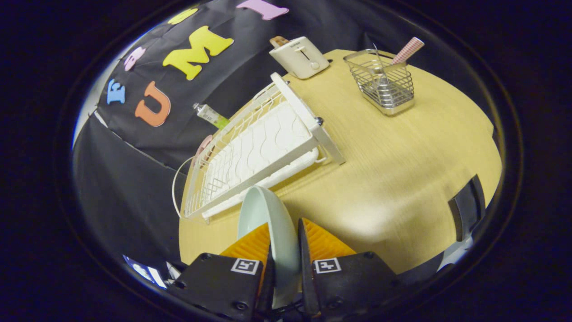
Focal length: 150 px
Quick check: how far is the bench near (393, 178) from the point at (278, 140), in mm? Around 209 mm.
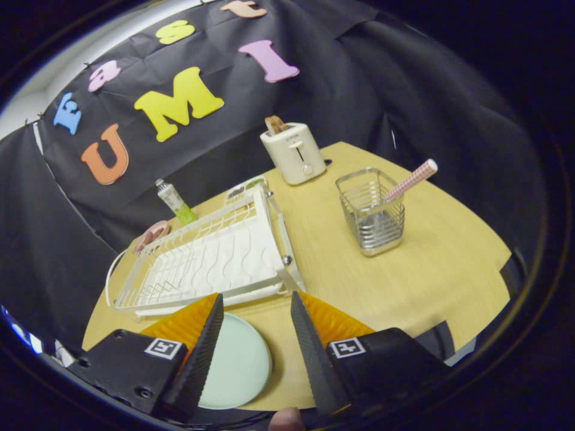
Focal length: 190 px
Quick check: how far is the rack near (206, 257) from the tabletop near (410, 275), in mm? Around 369 mm.
